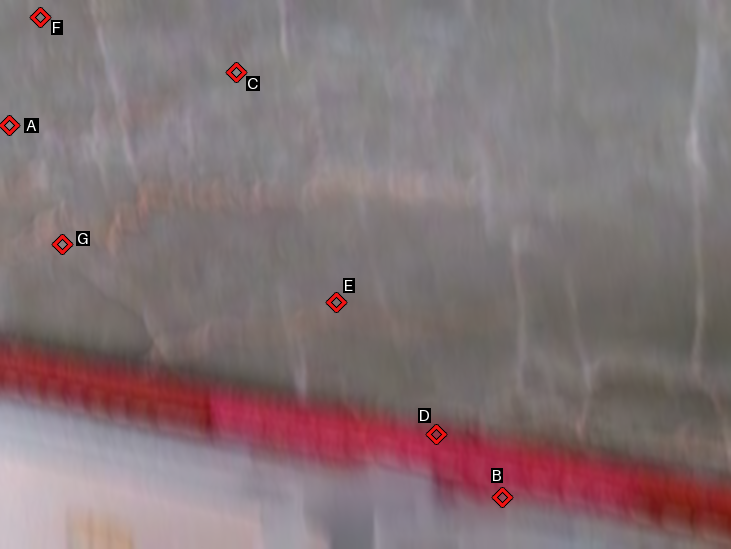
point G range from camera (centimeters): 11.3
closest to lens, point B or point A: point B
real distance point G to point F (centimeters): 2.4
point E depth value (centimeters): 9.9
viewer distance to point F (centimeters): 10.8
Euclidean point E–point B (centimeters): 2.4
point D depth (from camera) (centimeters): 9.5
